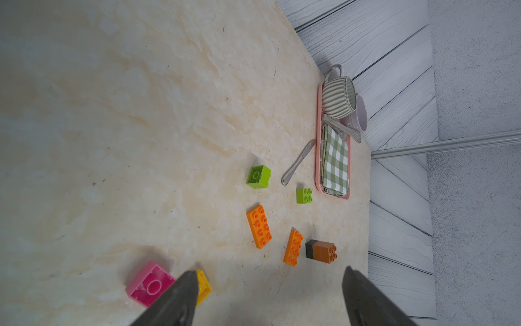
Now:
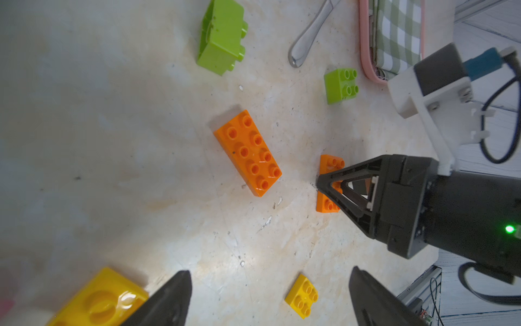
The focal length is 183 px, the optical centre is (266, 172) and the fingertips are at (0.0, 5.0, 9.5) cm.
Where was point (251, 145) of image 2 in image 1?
[261, 222]
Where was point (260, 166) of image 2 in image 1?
[264, 233]
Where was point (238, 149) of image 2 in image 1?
[256, 223]
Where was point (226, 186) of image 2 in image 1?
[246, 240]
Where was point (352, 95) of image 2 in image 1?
[309, 202]
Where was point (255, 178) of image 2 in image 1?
[260, 239]
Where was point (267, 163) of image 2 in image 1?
[266, 231]
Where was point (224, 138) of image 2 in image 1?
[251, 217]
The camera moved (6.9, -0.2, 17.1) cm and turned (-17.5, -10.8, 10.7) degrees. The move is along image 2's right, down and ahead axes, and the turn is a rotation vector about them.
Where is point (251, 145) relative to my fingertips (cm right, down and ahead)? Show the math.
In image 1: (261, 222)
Lens distortion: small
Corrected for the turn = (261, 222) rotated by (17.5, 10.8, -10.7) degrees = (299, 162)
Disparity in x = 299 - 251 = 48 px
Pixels from centre = 299 - 266 = 33 px
Depth = (focal length * move right - pixels from centre * move ahead) / disparity = (183 * 6.9 - 33 * 17.1) / 48 = (1262.7 - 564.3) / 48 = 698.4 / 48 = 14.5 cm
Right of the camera = (x - centre x) * depth / focal length = (251 - 266) * 14.5 / 183 = -1.2 cm
Down from the camera = (y - centre y) * depth / focal length = (145 - 172) * 14.5 / 183 = -2.1 cm
Offset = (right, down, depth) - fingertips = (-1.2, -2.1, 14.5) - (0.0, 5.0, 9.5) = (-1.2, -7.1, 5.0) cm
Would the fingertips close on that exact spot? no
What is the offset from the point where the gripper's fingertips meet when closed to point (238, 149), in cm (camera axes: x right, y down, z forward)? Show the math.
In image 1: (256, 223)
Lens distortion: small
Corrected for the turn = (256, 223) rotated by (17.5, 10.8, -10.7) degrees = (295, 164)
Disparity in x = 295 - 238 = 57 px
Pixels from centre = 295 - 266 = 29 px
Depth = (focal length * move right - pixels from centre * move ahead) / disparity = (183 * 6.9 - 29 * 17.1) / 57 = (1262.7 - 495.9) / 57 = 766.8 / 57 = 13.5 cm
Right of the camera = (x - centre x) * depth / focal length = (238 - 266) * 13.5 / 183 = -2.1 cm
Down from the camera = (y - centre y) * depth / focal length = (149 - 172) * 13.5 / 183 = -1.7 cm
Offset = (right, down, depth) - fingertips = (-2.1, -1.7, 13.5) - (0.0, 5.0, 9.5) = (-2.1, -6.7, 4.0) cm
Would the fingertips close on that exact spot? no
